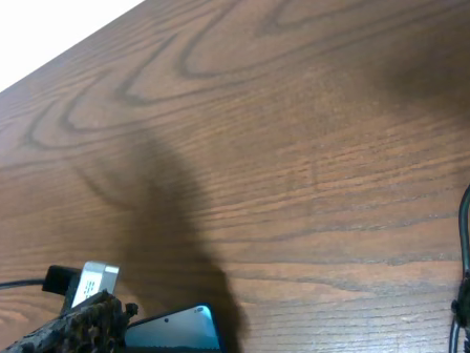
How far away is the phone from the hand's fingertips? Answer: 19.8 centimeters
